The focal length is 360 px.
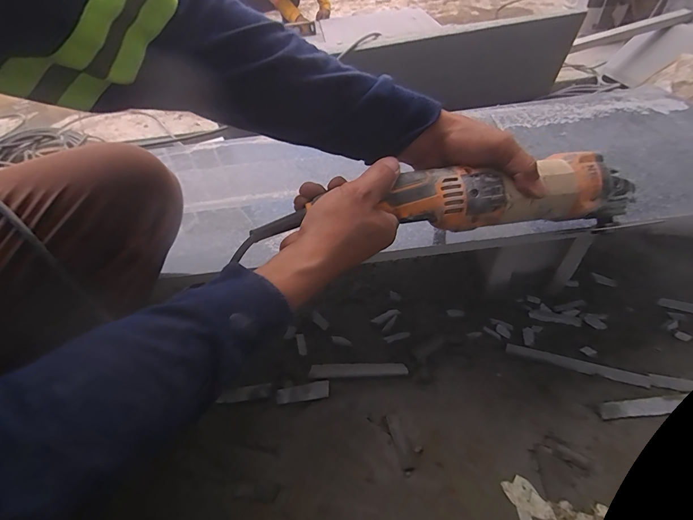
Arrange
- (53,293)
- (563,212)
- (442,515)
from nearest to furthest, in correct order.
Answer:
1. (53,293)
2. (563,212)
3. (442,515)

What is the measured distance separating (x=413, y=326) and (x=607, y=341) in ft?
0.976

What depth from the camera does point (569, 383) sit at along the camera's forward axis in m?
0.519

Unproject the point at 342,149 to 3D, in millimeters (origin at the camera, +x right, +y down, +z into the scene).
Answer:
(-4, -115, 370)

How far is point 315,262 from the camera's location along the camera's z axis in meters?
0.280

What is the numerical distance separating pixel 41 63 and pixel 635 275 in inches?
33.73

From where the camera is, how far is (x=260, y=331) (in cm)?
25.7

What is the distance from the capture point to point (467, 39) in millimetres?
1415

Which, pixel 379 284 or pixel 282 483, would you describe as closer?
pixel 282 483

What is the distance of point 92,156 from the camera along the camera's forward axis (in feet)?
1.148

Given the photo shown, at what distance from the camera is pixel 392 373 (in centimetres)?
54.7

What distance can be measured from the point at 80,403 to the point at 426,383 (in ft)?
1.443

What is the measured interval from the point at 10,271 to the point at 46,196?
2.84 inches

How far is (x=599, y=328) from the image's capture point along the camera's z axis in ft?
1.877

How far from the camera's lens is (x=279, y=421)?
50.8cm

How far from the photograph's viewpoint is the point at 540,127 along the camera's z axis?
2.151ft

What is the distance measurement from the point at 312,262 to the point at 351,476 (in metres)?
0.327

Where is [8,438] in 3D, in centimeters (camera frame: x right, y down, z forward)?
(-17.3, 9.2, 18.3)

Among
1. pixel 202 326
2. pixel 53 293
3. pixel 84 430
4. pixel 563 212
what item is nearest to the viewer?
pixel 84 430

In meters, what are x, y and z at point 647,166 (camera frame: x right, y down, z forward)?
(0.456, -0.142, 0.539)

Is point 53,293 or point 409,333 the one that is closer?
point 53,293

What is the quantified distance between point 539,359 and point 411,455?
0.246 meters

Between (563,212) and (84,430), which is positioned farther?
(563,212)
